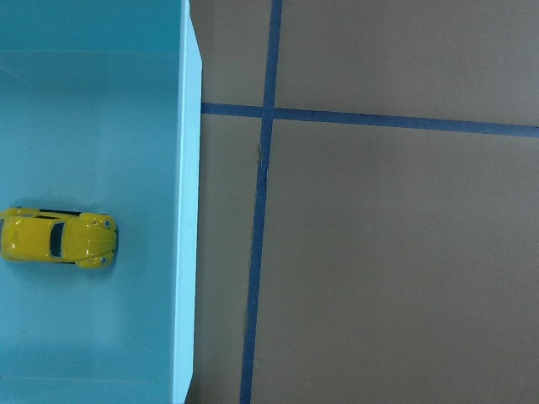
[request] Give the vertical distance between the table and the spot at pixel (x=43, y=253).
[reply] approximately 1.5 inches
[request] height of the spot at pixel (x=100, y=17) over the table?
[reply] approximately 2.2 inches
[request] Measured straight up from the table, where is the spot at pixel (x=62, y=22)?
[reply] approximately 1.9 inches
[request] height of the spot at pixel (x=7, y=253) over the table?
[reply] approximately 1.5 inches
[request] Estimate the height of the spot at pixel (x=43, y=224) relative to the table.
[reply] approximately 1.5 inches
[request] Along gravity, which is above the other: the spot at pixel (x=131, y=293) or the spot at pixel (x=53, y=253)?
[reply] the spot at pixel (x=53, y=253)
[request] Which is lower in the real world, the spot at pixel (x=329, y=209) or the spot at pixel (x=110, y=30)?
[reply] the spot at pixel (x=329, y=209)
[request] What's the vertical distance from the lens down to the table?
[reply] approximately 14.3 inches
